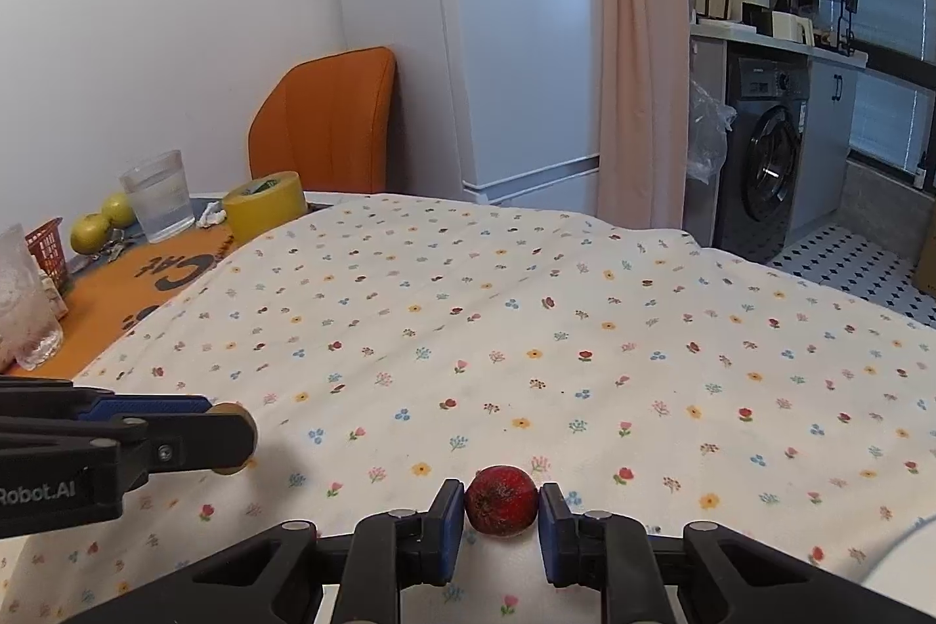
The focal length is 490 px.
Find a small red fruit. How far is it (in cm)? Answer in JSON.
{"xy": [501, 500], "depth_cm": 13.6}
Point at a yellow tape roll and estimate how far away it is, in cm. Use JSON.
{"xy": [264, 205], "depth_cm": 37.8}
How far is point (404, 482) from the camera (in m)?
0.193
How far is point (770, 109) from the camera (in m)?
1.239
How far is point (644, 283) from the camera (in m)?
0.297
